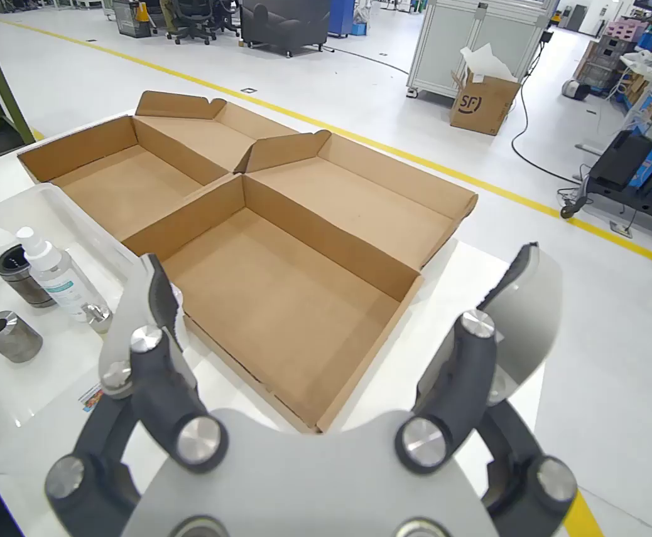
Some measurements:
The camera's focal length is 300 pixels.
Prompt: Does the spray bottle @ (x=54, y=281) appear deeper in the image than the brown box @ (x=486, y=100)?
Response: Nope.

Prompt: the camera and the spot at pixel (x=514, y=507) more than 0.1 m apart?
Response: Nope.

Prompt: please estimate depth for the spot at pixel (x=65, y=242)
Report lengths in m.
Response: ~0.435 m.

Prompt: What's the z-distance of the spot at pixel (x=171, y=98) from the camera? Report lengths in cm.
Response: ~60.7 cm.

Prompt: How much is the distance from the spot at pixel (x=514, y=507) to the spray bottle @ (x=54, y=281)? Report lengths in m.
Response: ~0.409 m.

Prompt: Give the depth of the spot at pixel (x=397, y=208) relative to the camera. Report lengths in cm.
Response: ~50.5 cm.

